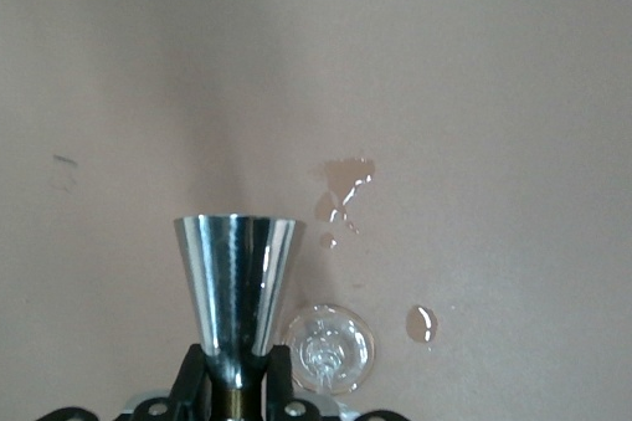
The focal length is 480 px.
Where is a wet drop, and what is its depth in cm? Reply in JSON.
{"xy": [420, 322], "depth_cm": 33.6}
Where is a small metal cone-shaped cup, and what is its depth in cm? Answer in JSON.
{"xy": [235, 255], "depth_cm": 13.3}
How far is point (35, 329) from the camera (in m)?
0.385
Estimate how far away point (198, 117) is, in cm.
33.6
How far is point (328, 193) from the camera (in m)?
0.331
